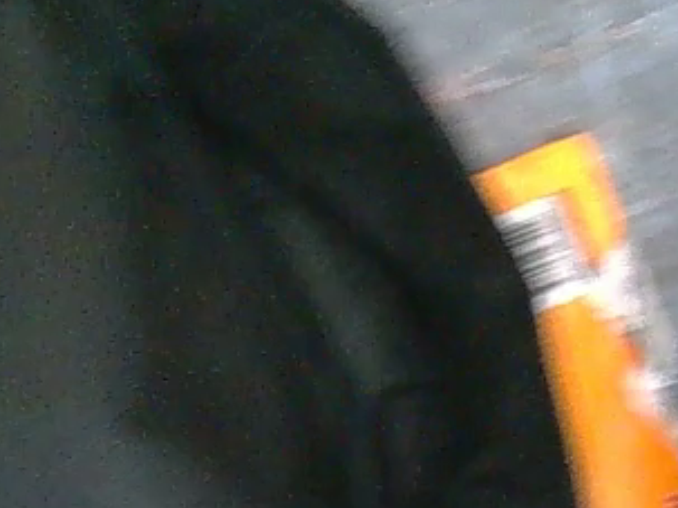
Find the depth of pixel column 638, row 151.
Approximately 314 mm.
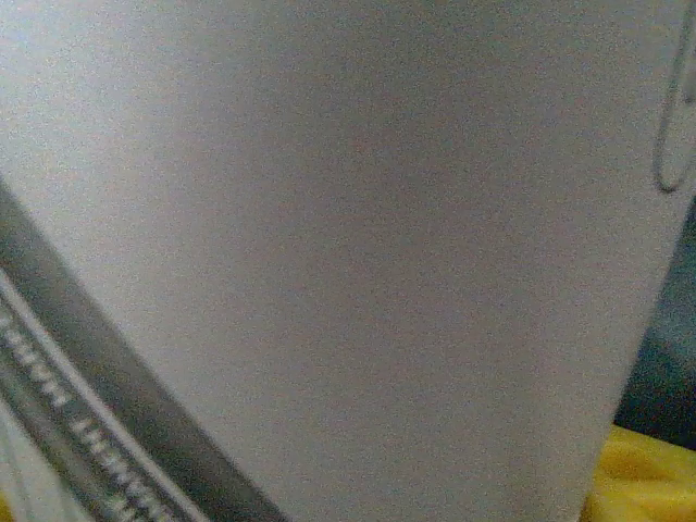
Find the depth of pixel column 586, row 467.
Approximately 59 mm.
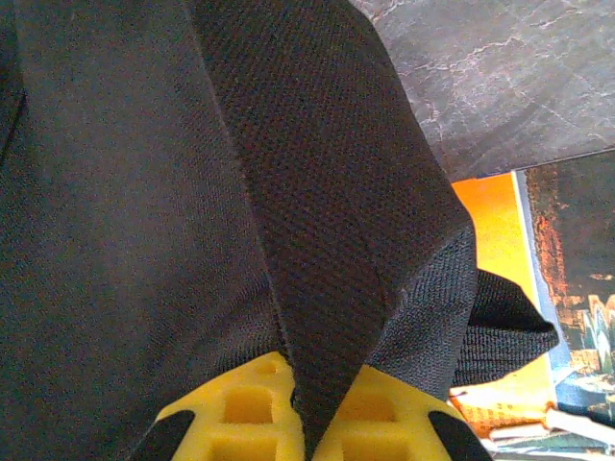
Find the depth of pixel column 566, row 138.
Approximately 177 mm.
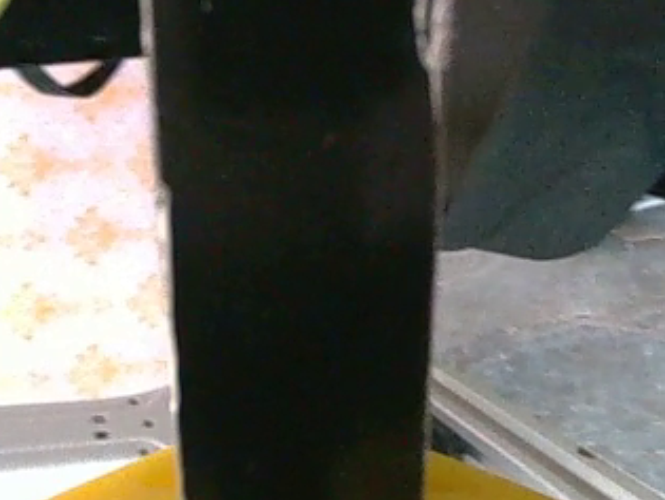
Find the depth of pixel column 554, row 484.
Approximately 447 mm.
